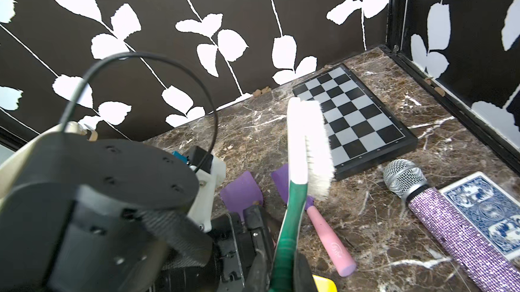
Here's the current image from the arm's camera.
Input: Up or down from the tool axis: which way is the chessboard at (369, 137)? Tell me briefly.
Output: You'd move down.
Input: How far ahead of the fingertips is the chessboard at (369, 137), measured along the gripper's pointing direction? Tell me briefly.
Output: About 0.269 meters.
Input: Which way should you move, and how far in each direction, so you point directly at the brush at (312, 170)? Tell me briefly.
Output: It needs 0.020 meters to the right and 0.020 meters up.
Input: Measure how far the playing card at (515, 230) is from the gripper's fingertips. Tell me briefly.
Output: 0.308 meters in a straight line.
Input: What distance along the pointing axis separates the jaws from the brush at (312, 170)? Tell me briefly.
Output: 0.043 meters from the fingertips.
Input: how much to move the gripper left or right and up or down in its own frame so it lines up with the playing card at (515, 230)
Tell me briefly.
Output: Move 0.273 meters to the right and 0.095 meters down.
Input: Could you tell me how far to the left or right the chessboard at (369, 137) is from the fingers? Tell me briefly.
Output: Roughly 0.161 meters to the right for the chessboard at (369, 137).
